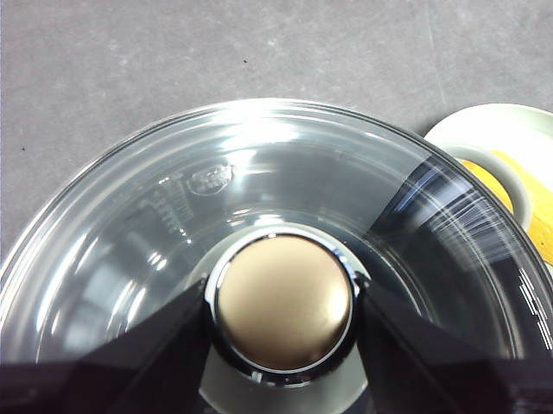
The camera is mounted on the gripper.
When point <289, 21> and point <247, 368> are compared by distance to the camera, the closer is point <247, 368>.
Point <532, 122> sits 15.3 inches from the camera.
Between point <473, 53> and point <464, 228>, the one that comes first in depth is point <464, 228>.
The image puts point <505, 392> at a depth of 2.8 inches.
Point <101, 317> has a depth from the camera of 7.9 inches.
